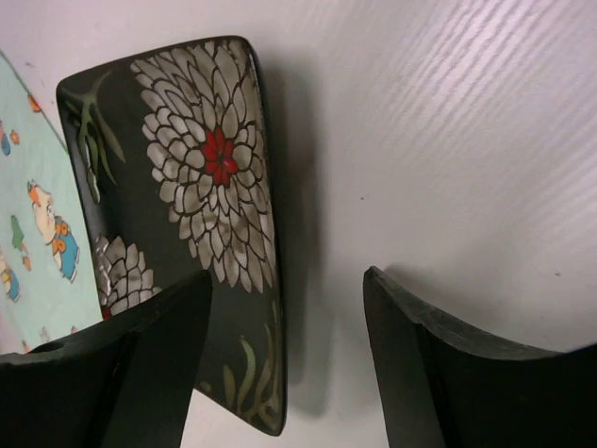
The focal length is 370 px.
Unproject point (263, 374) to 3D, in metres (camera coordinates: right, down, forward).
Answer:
(-0.018, 0.077, 0.190)

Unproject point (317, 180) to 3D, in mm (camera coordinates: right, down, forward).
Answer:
(9, -20, 171)

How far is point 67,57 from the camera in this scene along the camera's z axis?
11.54 inches

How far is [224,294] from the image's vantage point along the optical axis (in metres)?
0.208

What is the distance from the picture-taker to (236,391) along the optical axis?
20.1cm

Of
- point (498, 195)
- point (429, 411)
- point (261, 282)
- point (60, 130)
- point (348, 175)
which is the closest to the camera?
point (429, 411)

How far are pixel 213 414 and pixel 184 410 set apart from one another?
19.7 cm

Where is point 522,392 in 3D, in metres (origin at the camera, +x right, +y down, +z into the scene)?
(0.029, 0.021, 0.047)

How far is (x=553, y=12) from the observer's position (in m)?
0.107

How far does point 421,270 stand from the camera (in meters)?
0.150

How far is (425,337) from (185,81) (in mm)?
161

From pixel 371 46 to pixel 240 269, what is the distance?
0.121 m

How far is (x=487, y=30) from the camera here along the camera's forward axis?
4.62 inches

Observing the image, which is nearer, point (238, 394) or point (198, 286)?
point (198, 286)

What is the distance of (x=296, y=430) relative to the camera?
0.224m

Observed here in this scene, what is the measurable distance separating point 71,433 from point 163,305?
42 millimetres

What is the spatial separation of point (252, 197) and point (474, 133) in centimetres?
9.7

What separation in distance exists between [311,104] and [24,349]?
0.754 metres

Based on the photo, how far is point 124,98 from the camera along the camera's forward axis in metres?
0.211

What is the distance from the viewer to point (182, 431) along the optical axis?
0.362ft

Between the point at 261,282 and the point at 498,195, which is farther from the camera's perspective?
the point at 261,282

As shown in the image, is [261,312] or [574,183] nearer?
[574,183]

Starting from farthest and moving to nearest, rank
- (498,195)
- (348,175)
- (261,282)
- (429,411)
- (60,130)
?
1. (60,130)
2. (261,282)
3. (348,175)
4. (498,195)
5. (429,411)
